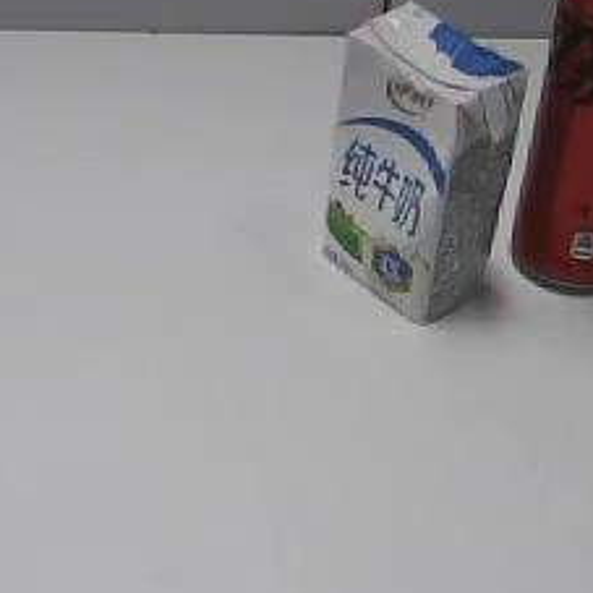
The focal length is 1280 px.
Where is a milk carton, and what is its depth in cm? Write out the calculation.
Location: (429, 100)
Endpoints: (390, 303), (443, 24)
Size in pixels = √((443 - 390)² + (303 - 24)²) = 284 px
Real size ≈ 10.8 cm
Depth = focal length × real size / size in pixels = 1280 × 10.8 / 284 = 48.7 cm
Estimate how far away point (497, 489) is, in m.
0.455
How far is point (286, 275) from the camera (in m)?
0.536
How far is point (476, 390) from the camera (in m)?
0.492
